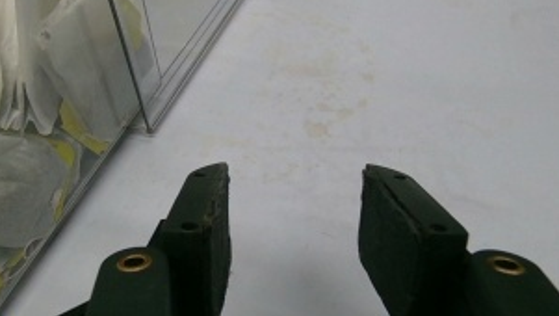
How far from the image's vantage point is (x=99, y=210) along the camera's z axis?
0.16 m

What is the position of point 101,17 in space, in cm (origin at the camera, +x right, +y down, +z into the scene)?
(-6.5, -5.1, 14.7)

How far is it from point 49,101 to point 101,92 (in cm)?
2.4

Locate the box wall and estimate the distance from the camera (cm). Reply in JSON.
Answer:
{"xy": [134, 64], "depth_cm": 16.0}

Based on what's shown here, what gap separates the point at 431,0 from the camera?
276 millimetres

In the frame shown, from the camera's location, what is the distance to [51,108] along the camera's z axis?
137 mm

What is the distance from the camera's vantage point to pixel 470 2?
0.27 metres

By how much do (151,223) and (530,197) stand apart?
150mm

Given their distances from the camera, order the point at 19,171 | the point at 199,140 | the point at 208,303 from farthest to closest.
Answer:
1. the point at 199,140
2. the point at 19,171
3. the point at 208,303

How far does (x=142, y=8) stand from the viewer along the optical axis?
0.16 metres

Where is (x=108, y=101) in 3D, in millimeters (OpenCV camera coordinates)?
(-69, -23, 161)

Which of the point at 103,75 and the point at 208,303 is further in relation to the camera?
the point at 103,75

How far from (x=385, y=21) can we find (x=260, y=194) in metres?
0.15

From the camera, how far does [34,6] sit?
12.0 cm

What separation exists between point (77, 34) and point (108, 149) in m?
0.05

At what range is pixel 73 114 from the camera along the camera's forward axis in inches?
5.76

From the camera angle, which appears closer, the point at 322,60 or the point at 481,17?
the point at 322,60

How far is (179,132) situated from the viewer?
0.611 ft
